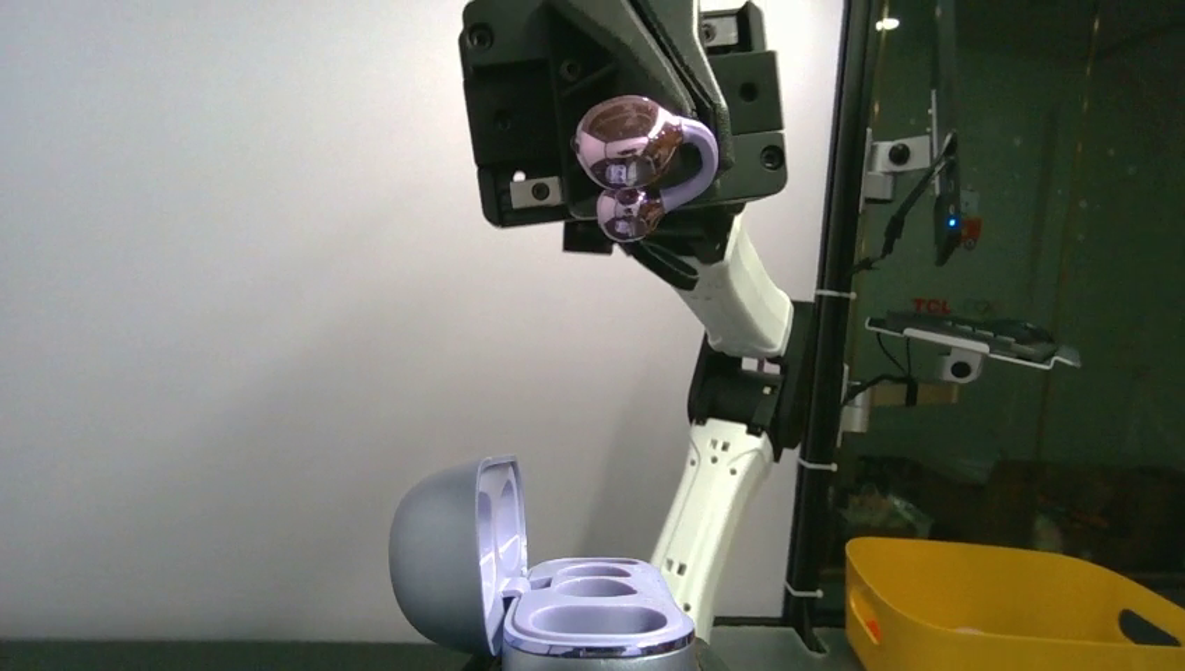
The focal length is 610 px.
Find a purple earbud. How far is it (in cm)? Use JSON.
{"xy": [630, 136], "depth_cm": 10.8}
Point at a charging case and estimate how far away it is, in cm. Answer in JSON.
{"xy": [467, 551], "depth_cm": 8.1}
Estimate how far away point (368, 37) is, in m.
0.653
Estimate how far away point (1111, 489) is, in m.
2.772
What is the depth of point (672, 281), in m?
0.399
